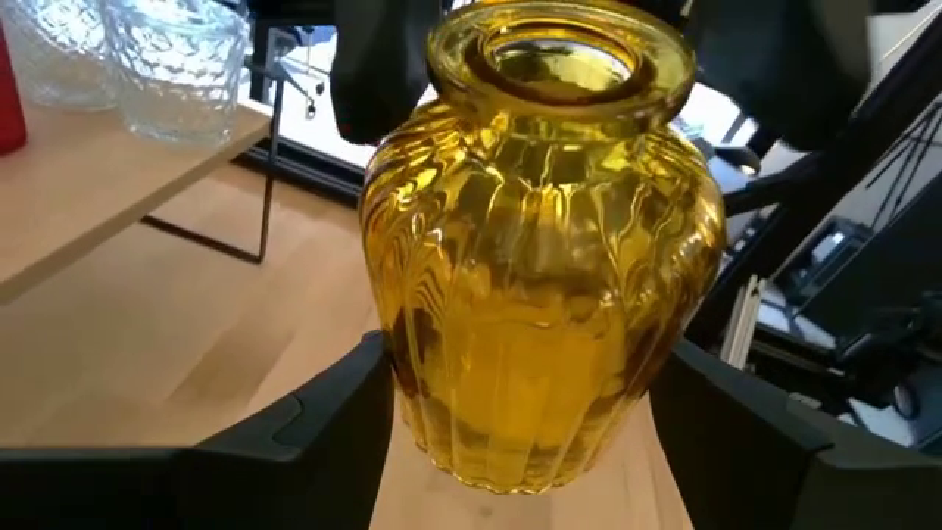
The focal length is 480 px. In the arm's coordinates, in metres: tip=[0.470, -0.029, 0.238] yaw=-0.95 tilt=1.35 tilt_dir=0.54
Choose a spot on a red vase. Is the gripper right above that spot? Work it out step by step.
Red vase: pixel (11, 109)
Where the gripper would land: (519, 353)
Offset right in the image ≈ -0.229 m
Offset up in the image ≈ 0.155 m
Image right, in the arm's axes = (cos(yaw), sin(yaw)) = (cos(-0.95), sin(-0.95)) = (0.582, -0.813)
Image up, in the arm's axes = (-sin(yaw), cos(yaw)) = (0.813, 0.582)
Move = offset right × image right + offset up × image up = -0.229 × (0.582, -0.813) + 0.155 × (0.813, 0.582) = (-0.007, 0.276) m
Target = tip + move = (0.470, -0.029) + (-0.007, 0.276) = (0.463, 0.247) m
Distance to move = √((-0.007)² + 0.276²) = 0.276 m
Lined up (within 0.02 m)? 0.276 ≥ 0.02, so no
